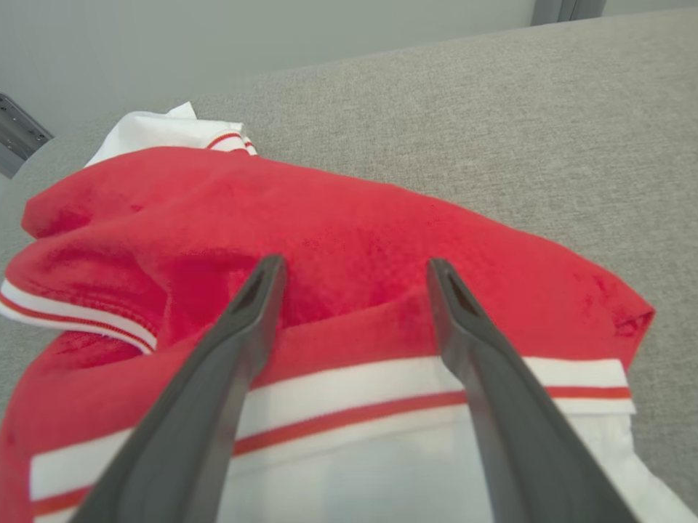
Please report the distance between the lens and point 305,101. I need it in centimetres. -> 23.9 cm
checking depth order, point 584,458 or point 645,169 nearer the camera? -> Point 584,458
I want to know how far point 663,96 is from the camera. I need it in centimetres. -> 18.7 cm
Say the depth of point 348,166. I need it in centimetres. -> 19.8 cm
i need the depth for point 496,49
I need it in centimetres. -> 23.8 cm
distance camera point 294,131
I need it in centimetres. -> 22.3 cm
